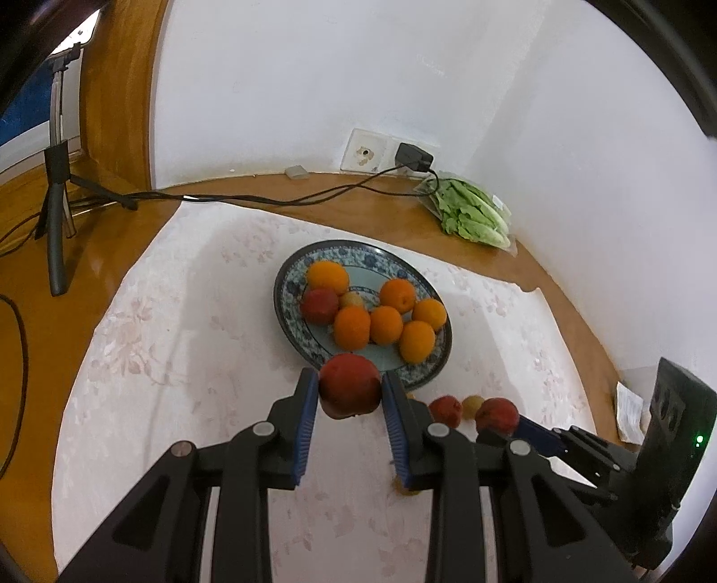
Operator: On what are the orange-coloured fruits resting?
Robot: The orange-coloured fruits are resting on a patterned plate.
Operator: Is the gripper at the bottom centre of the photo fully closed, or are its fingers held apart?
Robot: Held apart, around a red fruit
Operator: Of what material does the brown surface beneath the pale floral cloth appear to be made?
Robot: The brown surface appears to be made of wood.
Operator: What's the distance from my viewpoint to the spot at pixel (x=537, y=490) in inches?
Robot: 2.0
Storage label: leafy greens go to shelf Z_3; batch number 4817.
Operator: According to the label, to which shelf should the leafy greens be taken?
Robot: The leafy greens should be taken to shelf Z_3.
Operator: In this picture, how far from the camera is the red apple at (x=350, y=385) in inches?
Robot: 4.7
